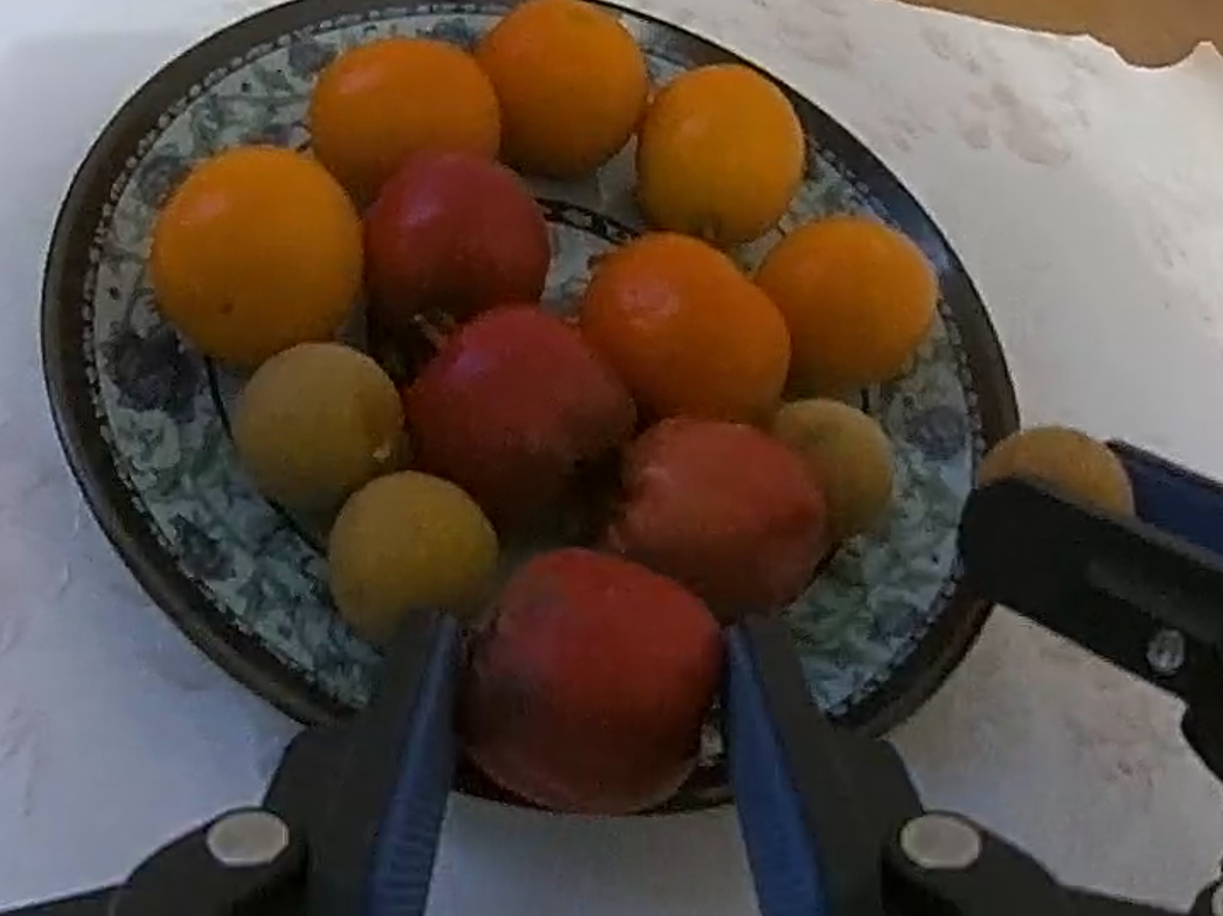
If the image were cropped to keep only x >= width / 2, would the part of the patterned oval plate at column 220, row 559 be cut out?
Yes.
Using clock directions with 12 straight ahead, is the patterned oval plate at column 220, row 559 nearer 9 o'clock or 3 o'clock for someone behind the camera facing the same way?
9 o'clock.
